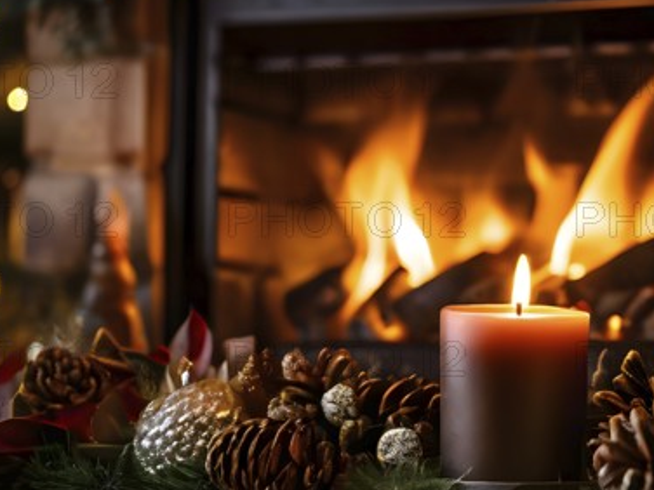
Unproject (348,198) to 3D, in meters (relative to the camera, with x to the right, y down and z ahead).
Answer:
(0.03, -0.06, 1.60)

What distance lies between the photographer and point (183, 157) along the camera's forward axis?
5.10 ft

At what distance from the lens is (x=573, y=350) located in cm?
82

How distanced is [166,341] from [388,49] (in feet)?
1.50

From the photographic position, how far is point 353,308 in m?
1.58

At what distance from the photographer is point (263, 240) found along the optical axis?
5.38 ft

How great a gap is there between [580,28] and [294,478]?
0.86 metres

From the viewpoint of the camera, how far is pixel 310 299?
5.32 feet

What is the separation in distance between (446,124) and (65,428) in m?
0.82

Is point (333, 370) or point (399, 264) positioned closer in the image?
point (333, 370)

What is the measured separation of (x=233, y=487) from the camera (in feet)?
2.70

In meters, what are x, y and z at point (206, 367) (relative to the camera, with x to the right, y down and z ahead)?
(-0.10, 0.10, 1.05)

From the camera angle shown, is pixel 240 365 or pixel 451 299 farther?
pixel 451 299

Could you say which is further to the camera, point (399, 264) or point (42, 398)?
point (399, 264)

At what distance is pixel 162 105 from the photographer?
156 cm

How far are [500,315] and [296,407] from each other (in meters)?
0.18

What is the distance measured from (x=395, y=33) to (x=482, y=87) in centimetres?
14

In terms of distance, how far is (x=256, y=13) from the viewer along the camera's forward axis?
152cm

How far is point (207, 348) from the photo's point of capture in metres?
1.05

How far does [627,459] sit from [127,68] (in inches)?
38.5

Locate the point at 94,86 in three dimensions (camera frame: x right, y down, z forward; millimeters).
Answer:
(-289, -198, 1578)
